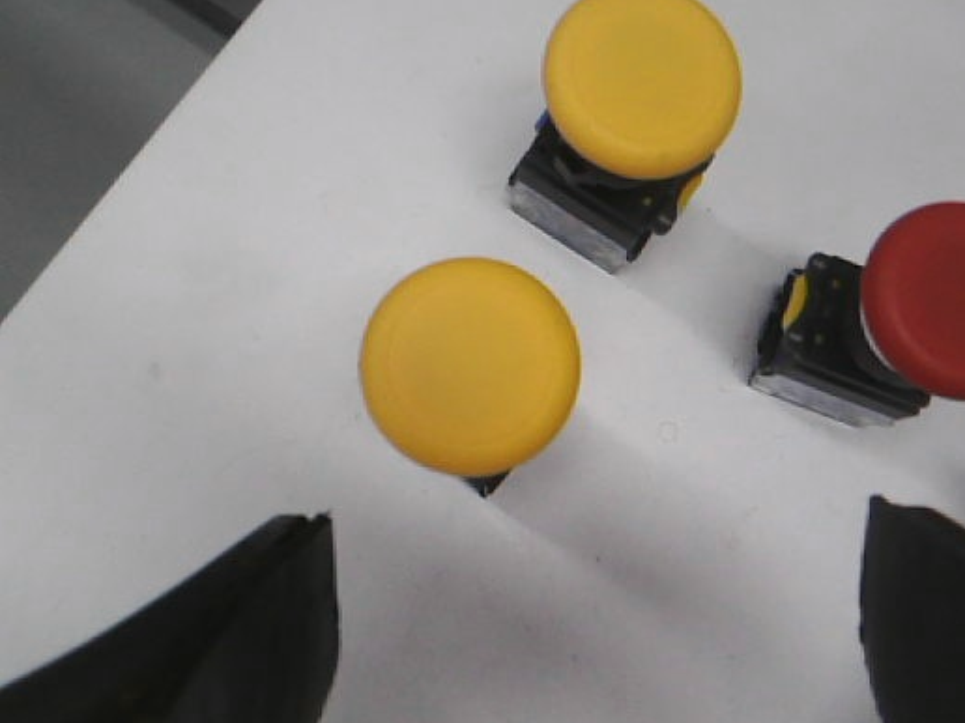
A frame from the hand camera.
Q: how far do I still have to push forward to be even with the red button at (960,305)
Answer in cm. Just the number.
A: 6.9
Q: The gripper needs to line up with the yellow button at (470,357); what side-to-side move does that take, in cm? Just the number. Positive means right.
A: -2.1
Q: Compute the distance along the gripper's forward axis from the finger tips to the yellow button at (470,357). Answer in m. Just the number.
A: 0.052
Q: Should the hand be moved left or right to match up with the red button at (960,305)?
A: right
